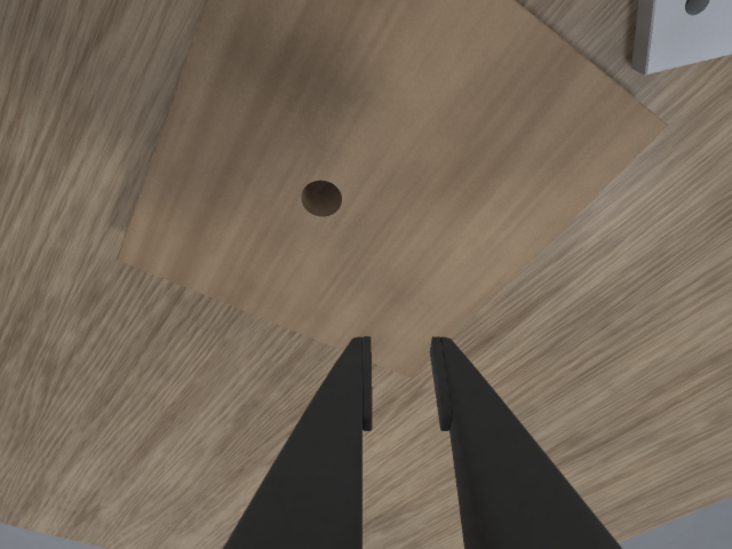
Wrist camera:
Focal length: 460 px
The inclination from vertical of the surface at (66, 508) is 90°.
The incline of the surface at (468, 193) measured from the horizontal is 0°.
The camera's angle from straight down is 38°.
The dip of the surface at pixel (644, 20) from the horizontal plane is 90°.
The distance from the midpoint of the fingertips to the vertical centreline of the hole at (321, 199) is 1.0 inches.
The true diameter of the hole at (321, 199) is 0.6 inches.
